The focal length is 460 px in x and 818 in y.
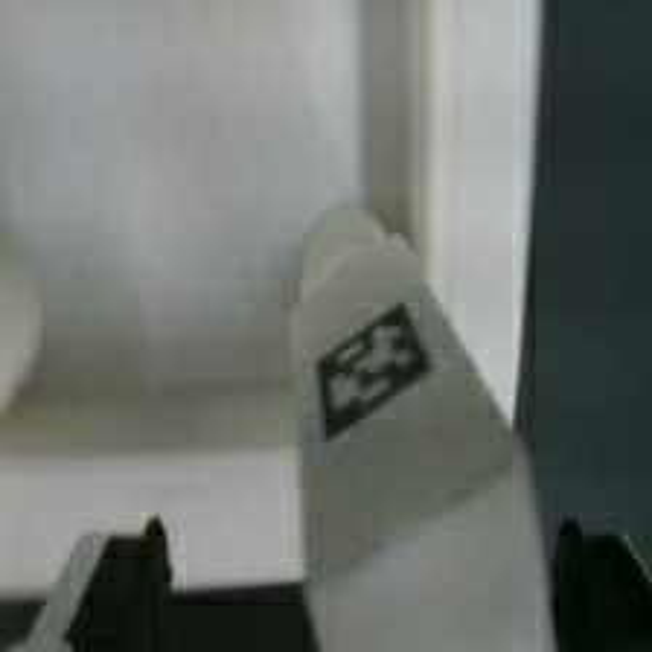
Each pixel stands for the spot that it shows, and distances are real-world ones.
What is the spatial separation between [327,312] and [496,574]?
0.183ft

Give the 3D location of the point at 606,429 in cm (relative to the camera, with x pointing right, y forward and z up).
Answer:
(10.5, 17.6, -2.3)

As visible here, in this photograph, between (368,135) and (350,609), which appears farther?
(368,135)

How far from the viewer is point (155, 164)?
0.141m

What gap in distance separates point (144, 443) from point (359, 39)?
0.095 m

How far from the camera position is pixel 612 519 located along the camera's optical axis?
18.5cm

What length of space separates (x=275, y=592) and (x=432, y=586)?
0.422ft

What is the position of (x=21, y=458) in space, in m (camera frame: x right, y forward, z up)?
(-0.092, 0.138, -0.023)

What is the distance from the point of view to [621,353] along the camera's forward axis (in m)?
0.170

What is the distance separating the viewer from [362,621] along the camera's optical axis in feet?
0.199

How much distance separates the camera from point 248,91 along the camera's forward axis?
0.139 m

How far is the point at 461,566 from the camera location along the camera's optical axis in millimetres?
60

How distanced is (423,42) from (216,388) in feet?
0.297

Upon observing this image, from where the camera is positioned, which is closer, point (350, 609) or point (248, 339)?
point (350, 609)

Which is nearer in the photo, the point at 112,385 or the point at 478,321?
the point at 478,321

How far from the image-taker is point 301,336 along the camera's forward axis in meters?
0.108

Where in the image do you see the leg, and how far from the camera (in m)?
(394, 408), 0.075 m

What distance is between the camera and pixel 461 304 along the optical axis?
131mm
